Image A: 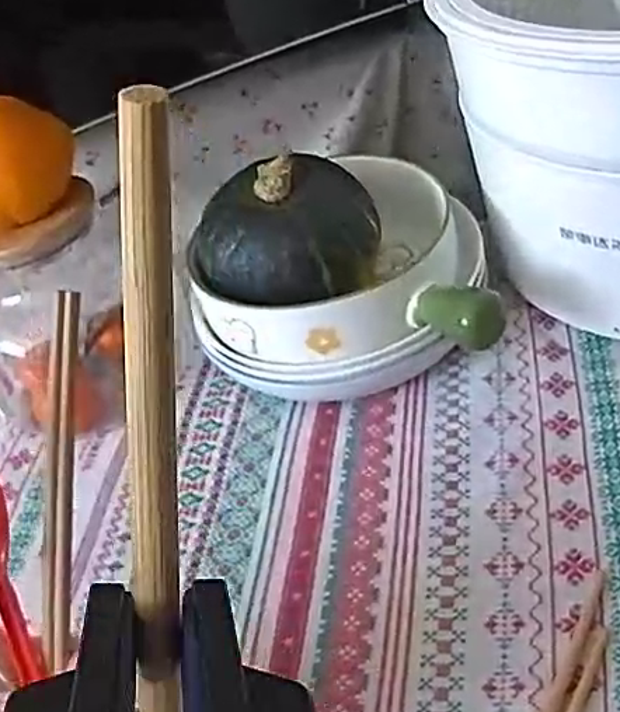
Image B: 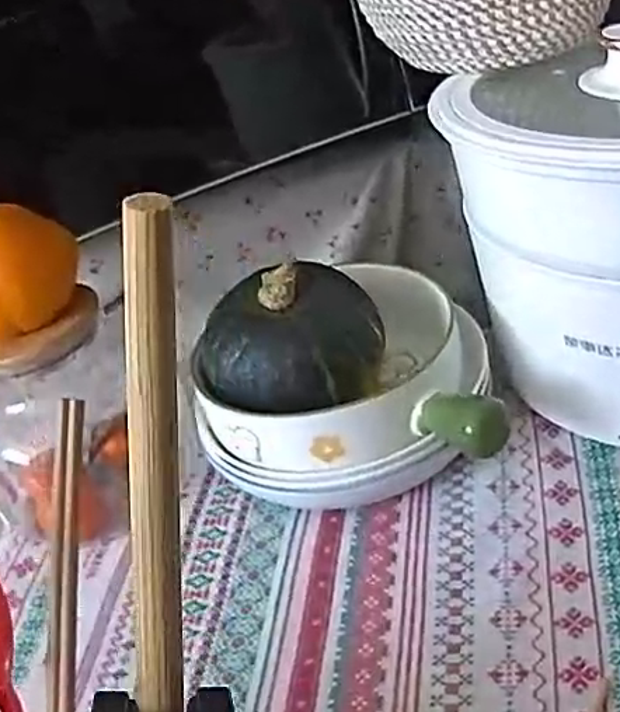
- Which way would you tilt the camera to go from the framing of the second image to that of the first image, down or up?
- down
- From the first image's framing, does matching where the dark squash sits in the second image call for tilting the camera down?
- no
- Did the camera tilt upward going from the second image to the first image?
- no
